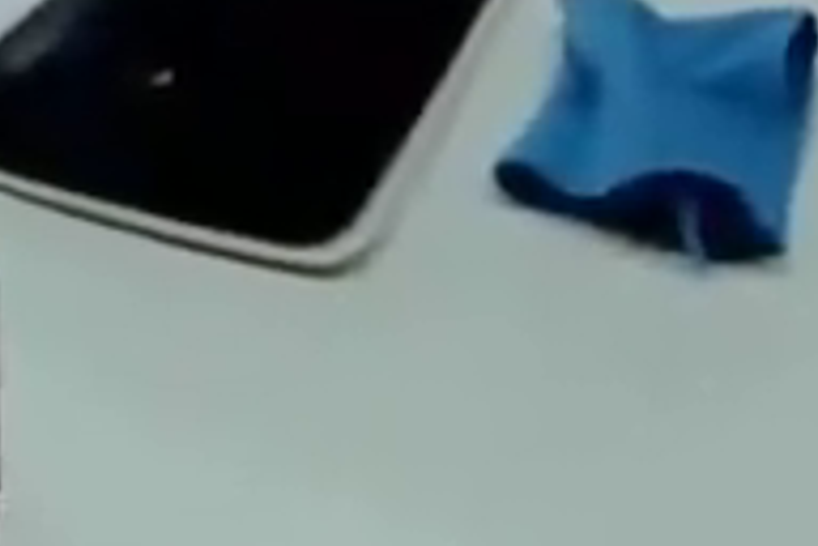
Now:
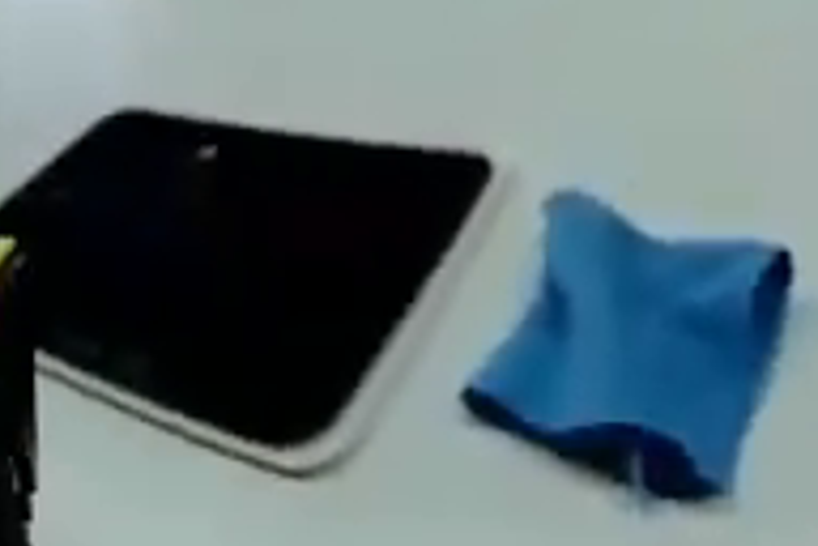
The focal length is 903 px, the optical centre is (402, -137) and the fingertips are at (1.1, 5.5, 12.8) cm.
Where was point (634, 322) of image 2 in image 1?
[663, 93]
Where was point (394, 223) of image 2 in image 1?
[399, 34]
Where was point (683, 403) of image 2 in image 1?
[729, 155]
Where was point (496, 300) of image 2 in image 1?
[517, 86]
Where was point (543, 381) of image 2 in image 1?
[576, 150]
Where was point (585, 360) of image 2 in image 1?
[619, 124]
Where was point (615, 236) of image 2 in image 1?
[635, 16]
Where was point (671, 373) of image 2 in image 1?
[709, 134]
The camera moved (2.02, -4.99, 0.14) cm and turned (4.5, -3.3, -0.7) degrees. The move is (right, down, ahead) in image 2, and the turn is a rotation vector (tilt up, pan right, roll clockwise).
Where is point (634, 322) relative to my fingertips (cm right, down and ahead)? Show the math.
Same point in image 1: (663, 93)
Lens distortion: too large to triangulate
Estimated depth ~ 23.6 cm
Right of the camera ~ 6.8 cm
Down from the camera ~ 13.6 cm
Offset = (right, down, depth) - fingertips = (6.8, 13.6, 23.6) - (1.1, 5.5, 12.8) = (5.7, 8.1, 10.8) cm
Between the fingers? no
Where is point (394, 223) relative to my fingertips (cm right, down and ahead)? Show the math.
Same point in image 1: (399, 34)
Lens distortion: too large to triangulate
Estimated depth ~ 33.0 cm
Right of the camera ~ -0.3 cm
Down from the camera ~ 13.9 cm
Offset = (right, down, depth) - fingertips = (-0.3, 13.9, 33.0) - (1.1, 5.5, 12.8) = (-1.4, 8.4, 20.2) cm
Between the fingers? no
